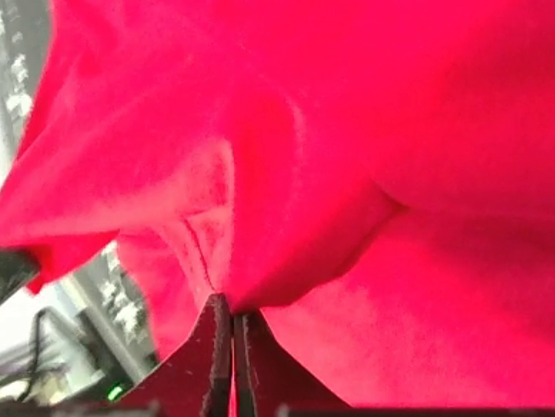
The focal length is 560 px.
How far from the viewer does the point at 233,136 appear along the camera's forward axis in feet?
0.514

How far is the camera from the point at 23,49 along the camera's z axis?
38.8 centimetres

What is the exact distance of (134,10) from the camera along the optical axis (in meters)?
0.206

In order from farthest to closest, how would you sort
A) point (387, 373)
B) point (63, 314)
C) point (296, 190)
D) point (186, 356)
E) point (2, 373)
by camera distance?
1. point (2, 373)
2. point (63, 314)
3. point (387, 373)
4. point (296, 190)
5. point (186, 356)

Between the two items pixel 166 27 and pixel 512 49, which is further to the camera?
pixel 166 27

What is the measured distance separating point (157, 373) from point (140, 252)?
224 mm

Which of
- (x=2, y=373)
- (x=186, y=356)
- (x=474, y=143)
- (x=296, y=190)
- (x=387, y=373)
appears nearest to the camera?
(x=186, y=356)

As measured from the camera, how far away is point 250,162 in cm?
15.3

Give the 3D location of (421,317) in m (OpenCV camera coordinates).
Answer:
(0.041, 0.031, 0.162)

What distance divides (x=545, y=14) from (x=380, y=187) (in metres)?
0.053

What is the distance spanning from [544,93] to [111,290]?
37.3cm

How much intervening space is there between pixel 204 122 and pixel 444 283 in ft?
0.269

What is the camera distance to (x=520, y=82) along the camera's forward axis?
114 millimetres

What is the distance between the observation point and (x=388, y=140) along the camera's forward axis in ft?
0.445

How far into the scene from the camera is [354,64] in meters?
0.140

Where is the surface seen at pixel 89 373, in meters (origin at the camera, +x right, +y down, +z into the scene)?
(-0.182, 0.159, 0.522)

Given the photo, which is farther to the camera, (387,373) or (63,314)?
(63,314)

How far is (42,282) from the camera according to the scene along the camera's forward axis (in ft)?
0.694

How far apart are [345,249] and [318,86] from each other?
44 mm

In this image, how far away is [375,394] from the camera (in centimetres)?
19.3

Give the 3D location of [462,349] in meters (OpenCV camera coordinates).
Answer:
(0.050, 0.038, 0.153)

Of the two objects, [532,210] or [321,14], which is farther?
[321,14]

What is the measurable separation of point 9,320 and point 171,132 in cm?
68.0
